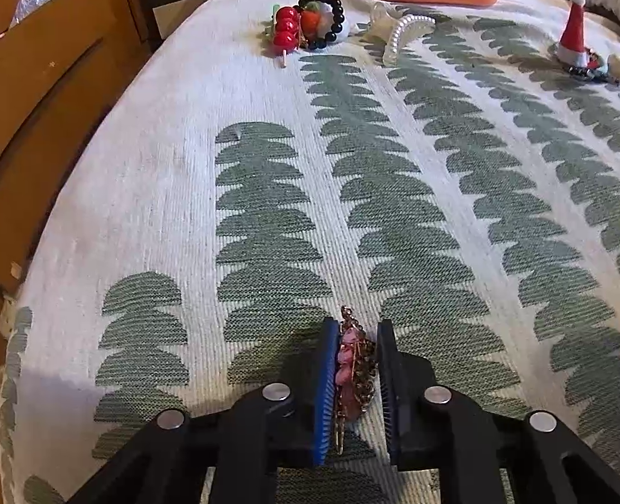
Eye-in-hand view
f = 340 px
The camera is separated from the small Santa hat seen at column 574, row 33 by 7.1 inches.
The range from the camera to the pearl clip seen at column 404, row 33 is 9.6 inches.
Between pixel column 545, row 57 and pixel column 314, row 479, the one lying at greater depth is pixel column 545, row 57.
